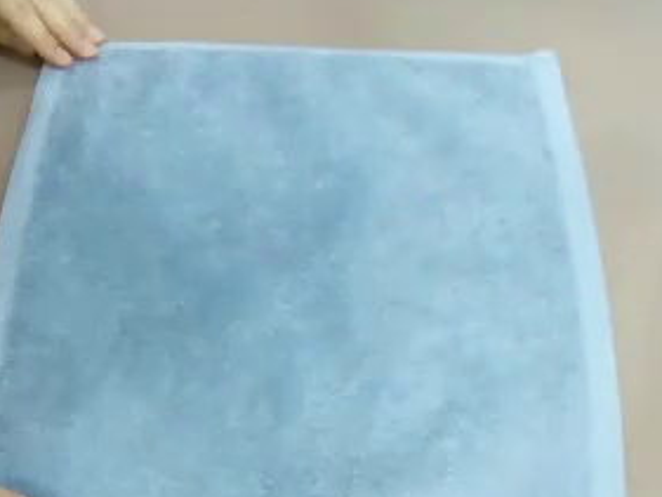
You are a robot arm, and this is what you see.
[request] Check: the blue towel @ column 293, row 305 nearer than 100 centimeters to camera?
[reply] Yes.
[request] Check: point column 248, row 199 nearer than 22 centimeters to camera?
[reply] No.
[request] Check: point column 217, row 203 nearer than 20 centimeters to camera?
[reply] No.
